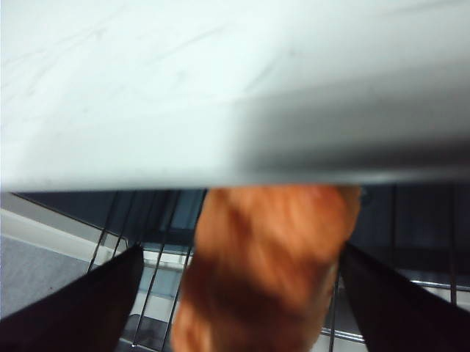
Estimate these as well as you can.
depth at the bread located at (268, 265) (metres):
0.093
